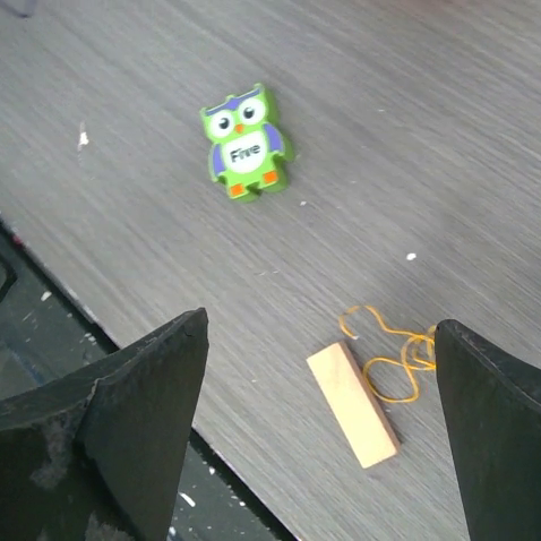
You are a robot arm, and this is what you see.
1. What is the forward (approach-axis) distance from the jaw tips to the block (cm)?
4.4 centimetres
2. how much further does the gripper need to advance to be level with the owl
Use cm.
18.8 centimetres
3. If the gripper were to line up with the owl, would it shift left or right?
left
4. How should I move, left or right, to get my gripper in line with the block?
right
